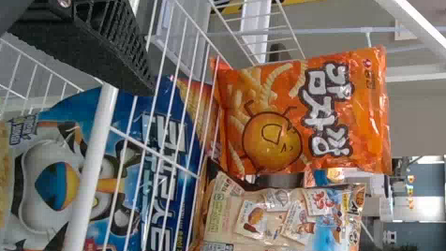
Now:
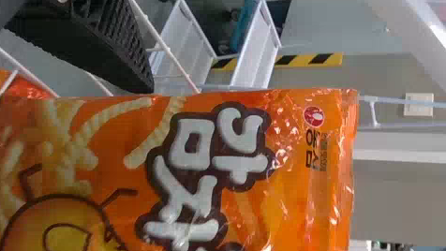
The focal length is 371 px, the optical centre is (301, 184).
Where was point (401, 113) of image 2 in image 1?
[392, 39]
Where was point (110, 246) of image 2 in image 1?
[289, 132]
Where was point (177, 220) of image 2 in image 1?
[317, 117]
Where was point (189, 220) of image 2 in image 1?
[322, 116]
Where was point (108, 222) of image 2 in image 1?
[289, 120]
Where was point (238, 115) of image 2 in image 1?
[334, 67]
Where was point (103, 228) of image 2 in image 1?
[287, 124]
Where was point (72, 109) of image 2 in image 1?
[258, 73]
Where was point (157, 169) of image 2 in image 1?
[304, 96]
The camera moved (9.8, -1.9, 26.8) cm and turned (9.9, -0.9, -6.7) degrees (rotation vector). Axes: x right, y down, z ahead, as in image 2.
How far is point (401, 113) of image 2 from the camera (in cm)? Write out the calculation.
In image 1: (392, 39)
Lens distortion: small
Without the rotation = (392, 39) rotated by (-9.9, 0.9, 6.7) degrees = (406, 119)
Parallax in y = 119 - 113 = 6 px, too small to triangulate
Depth by eye: about 151.9 cm
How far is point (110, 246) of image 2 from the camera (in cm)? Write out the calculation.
In image 1: (289, 132)
Lens distortion: small
Without the rotation = (289, 132) rotated by (-9.9, 0.9, 6.7) degrees = (297, 196)
Parallax in x = 297 - 110 = 187 px
Pixels from centre = 297 - 301 = -4 px
Depth = (focal length * move right - pixels from centre * move ahead) / parallax = (371 * 9.8 - (-4) * 26.8) / 187 = (3635.8 - (-107.2)) / 187 = 3743 / 187 = 20.0 cm
